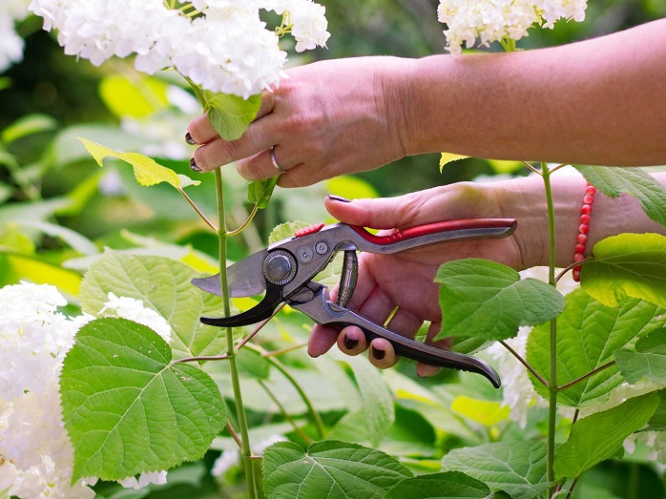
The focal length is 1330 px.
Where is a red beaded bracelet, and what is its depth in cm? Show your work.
Position in the image: (583, 229)
Edge pixels: (575, 280), (591, 185)
Apparent size = sqrt((591 - 575)**2 + (280 - 185)**2) = 96 px
Physical size ~ 6.5 cm
Distance = focal length * physical size / apparent size = 1330 * 6.5 / 96 = 90.1 cm
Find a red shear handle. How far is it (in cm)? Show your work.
Position in the image: (435, 234)
Edge pixels: (359, 245), (515, 224)
Apparent size = sqrt((515 - 359)**2 + (245 - 224)**2) = 157 px
Physical size ~ 10.0 cm
Distance = focal length * physical size / apparent size = 1330 * 10.0 / 157 = 84.7 cm
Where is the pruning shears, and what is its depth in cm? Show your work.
Position in the image: (313, 296)
Edge pixels: (193, 281), (510, 233)
Apparent size = sqrt((510 - 193)**2 + (281 - 233)**2) = 321 px
Physical size ~ 20.4 cm
Distance = focal length * physical size / apparent size = 1330 * 20.4 / 321 = 84.5 cm
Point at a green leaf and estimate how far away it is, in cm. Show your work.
Position in the image: (135, 402)
Edge pixels: (70, 352), (201, 455)
Apparent size = sqrt((201 - 70)**2 + (455 - 352)**2) = 167 px
Physical size ~ 9.7 cm
Distance = focal length * physical size / apparent size = 1330 * 9.7 / 167 = 77.3 cm
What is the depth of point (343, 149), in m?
0.78
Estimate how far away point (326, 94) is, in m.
0.78
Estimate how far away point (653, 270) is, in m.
0.81
